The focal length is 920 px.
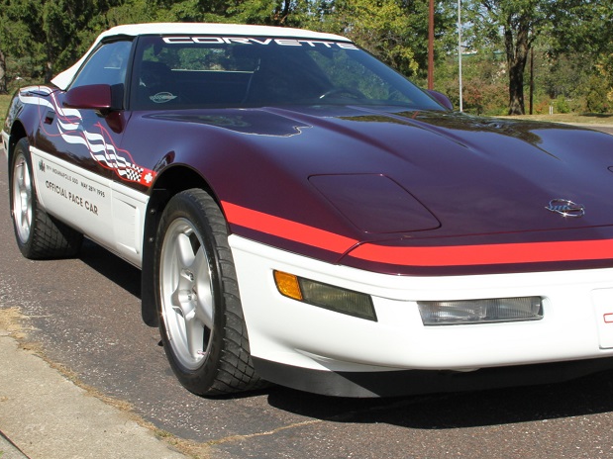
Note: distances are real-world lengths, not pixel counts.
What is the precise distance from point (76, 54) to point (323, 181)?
134 ft

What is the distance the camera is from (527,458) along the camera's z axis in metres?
2.86

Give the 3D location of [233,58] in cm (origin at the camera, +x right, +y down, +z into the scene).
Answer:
(-36, -83, 449)

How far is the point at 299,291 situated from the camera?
2.81 metres

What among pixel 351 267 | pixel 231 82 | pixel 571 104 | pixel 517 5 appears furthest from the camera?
pixel 571 104

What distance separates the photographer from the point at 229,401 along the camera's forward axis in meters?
3.39

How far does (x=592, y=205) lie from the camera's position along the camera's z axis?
3038mm

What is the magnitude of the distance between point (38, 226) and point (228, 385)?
9.08 ft

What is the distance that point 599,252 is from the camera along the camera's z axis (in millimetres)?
2765

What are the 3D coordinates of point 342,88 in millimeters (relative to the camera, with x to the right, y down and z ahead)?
(173, -683, 4457)

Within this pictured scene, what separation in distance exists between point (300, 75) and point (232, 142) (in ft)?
4.21

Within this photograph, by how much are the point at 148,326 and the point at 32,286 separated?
114 centimetres

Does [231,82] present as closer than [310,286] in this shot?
No

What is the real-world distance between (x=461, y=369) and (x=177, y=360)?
126 centimetres

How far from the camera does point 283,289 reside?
2.86m

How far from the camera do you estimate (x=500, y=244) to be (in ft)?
8.99

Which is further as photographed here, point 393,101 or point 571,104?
point 571,104

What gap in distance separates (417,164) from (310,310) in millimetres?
727

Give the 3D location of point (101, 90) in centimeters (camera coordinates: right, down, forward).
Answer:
(-93, -63, 419)

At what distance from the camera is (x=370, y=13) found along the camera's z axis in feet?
143

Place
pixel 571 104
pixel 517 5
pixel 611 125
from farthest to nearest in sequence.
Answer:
pixel 571 104
pixel 517 5
pixel 611 125

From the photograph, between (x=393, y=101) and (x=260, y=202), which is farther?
(x=393, y=101)

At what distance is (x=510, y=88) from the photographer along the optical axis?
42.4m
